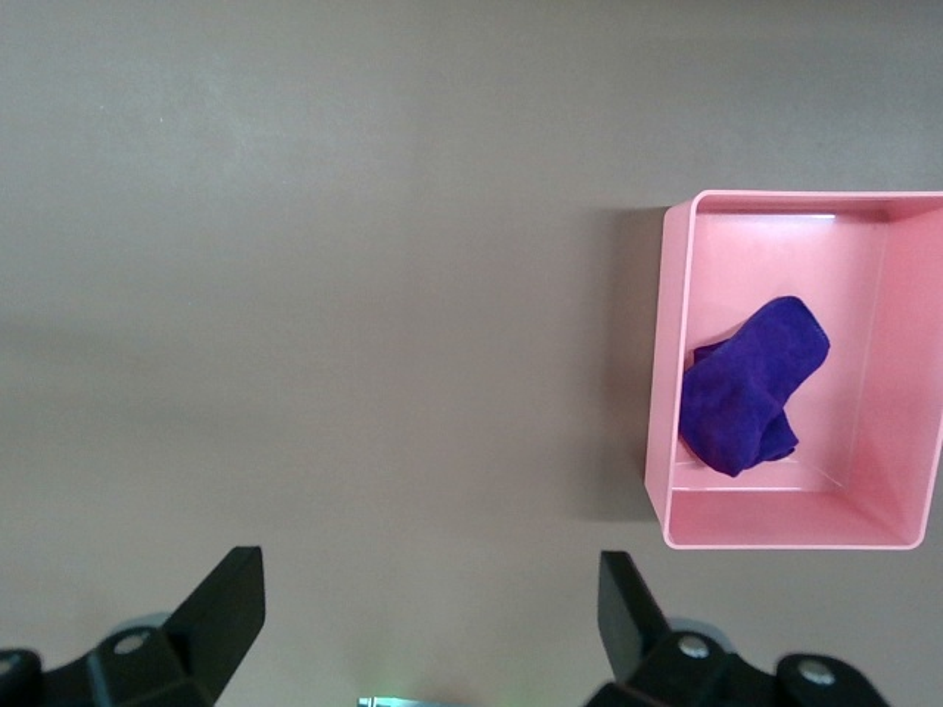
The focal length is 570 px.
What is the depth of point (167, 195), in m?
0.556
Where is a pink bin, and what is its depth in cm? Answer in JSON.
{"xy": [859, 257], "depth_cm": 56.0}
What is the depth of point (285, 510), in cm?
63.0
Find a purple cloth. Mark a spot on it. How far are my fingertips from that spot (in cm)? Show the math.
Where the fingertips would meet: pixel (437, 563), depth ≈ 16.4 cm
Purple cloth: pixel (741, 379), depth ≈ 55.3 cm
Ahead = object depth − fingertip depth = 55.3 − 16.4 = 38.9 cm
Right of the fingertips ≈ 27.1 cm
Down from the fingertips ≈ -3.7 cm
Straight-line distance = √(ahead² + right² + down²) = √(38.9² + 27.1² + (-3.7)²) = 47.6 cm
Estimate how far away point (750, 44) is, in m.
0.520
